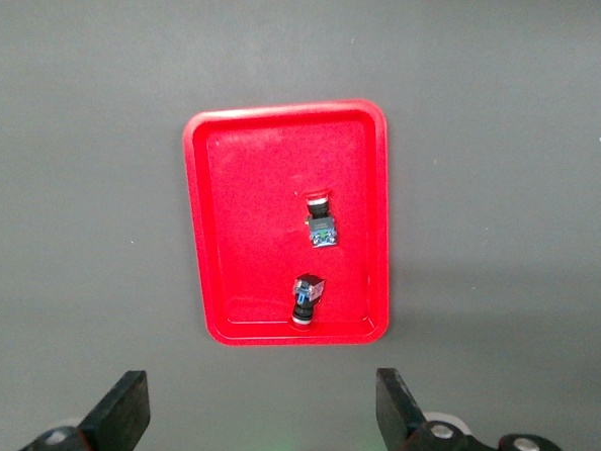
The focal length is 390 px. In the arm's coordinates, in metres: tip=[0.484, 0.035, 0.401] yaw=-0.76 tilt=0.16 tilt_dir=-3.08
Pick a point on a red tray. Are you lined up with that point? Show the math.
Red tray: at (257, 161)
Where the gripper would land: (311, 235)
Gap right in the image ≈ -0.076 m
Gap up in the image ≈ 0.100 m
Image right, in the arm's axes = (cos(yaw), sin(yaw)) = (cos(-0.76), sin(-0.76)) = (0.725, -0.689)
Image up, in the arm's axes = (-sin(yaw), cos(yaw)) = (0.689, 0.725)
Move = gap right × image right + gap up × image up = -0.076 × (0.725, -0.689) + 0.100 × (0.689, 0.725) = (0.014, 0.125) m
New position = tip + move = (0.484, 0.035) + (0.014, 0.125) = (0.498, 0.160) m
Distance to move = √(0.014² + 0.125²) = 0.126 m
Lined up (within 0.02 m)? 0.126 ≥ 0.02, so no
